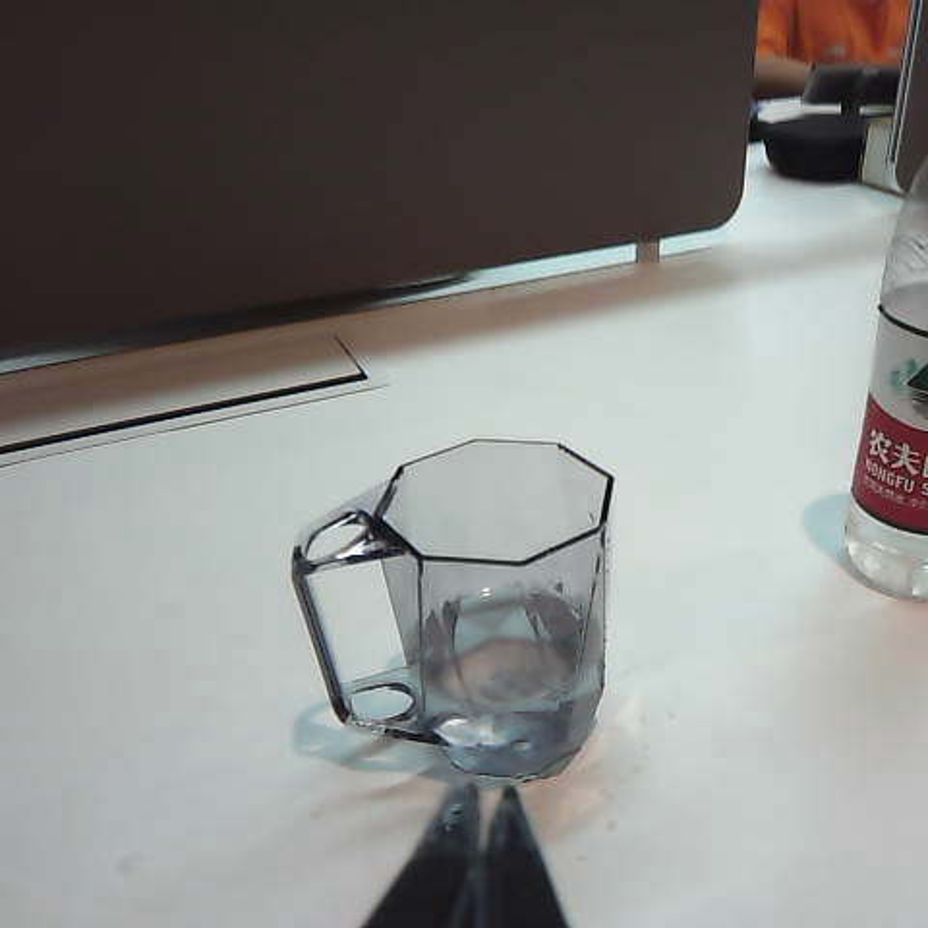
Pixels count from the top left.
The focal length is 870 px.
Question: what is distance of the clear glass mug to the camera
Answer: 13.5 inches

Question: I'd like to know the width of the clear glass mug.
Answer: 3.9 inches

